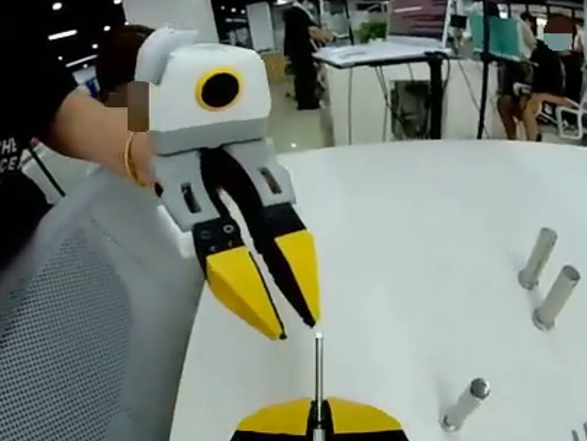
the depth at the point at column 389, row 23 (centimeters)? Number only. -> 75.2
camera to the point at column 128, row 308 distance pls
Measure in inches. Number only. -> 11.3
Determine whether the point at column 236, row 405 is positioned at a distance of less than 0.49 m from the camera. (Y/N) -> Y
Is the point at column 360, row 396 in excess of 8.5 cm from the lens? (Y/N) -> Y
